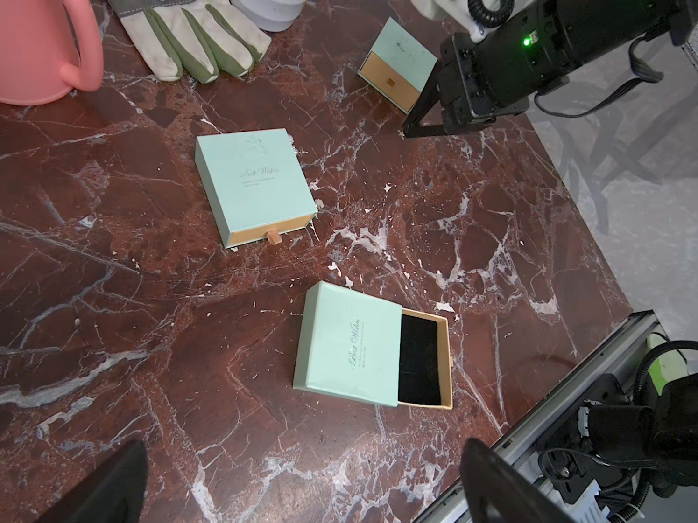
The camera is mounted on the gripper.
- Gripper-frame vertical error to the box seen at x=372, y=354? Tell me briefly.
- It's 10.2 centimetres down.
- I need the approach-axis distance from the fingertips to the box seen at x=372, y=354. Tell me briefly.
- Something like 16.7 centimetres.
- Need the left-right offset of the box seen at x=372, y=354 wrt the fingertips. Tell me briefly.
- 6.4 centimetres to the right or so.
